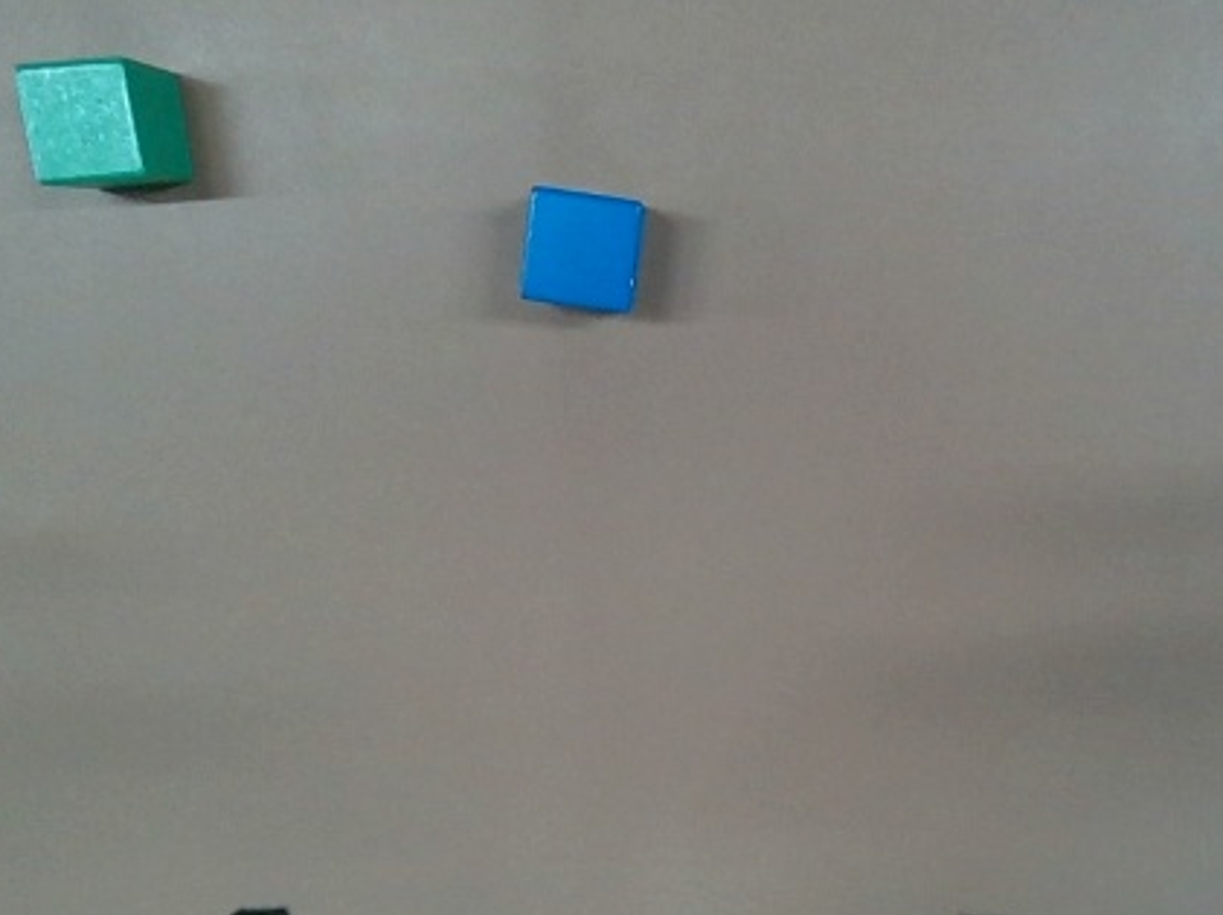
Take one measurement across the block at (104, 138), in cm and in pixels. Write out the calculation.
Physical size ≈ 5.4 cm
Opposite edges: (104, 59), (104, 187)
Size in pixels = 187 - 59 = 128 px
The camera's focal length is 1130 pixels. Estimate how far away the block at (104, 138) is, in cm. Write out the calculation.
Depth = focal length · physical size / size in pixels = 1130 · 5.4 / 128 = 47.7 cm
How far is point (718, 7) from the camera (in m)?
0.521
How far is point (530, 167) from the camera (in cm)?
53.8
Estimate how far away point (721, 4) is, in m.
0.520
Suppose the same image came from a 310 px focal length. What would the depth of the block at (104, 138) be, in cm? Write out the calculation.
Depth = focal length · physical size / size in pixels = 310 · 5.4 / 128 = 13.1 cm
